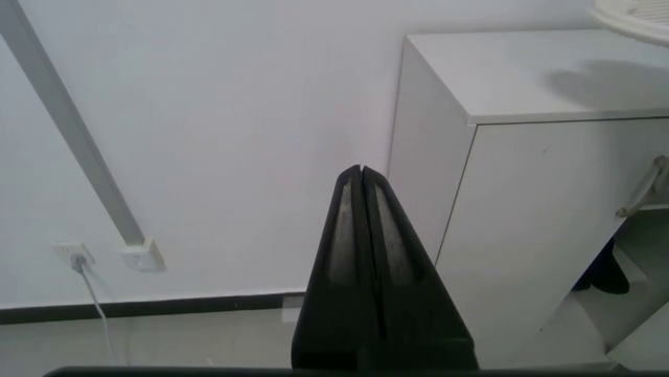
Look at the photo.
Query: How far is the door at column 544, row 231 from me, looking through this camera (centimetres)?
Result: 48.0
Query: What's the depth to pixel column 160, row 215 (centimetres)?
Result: 83.1
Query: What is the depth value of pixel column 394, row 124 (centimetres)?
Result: 69.4
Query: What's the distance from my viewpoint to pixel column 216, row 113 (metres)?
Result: 0.670
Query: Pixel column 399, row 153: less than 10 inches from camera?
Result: no
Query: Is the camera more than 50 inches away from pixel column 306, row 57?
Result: no
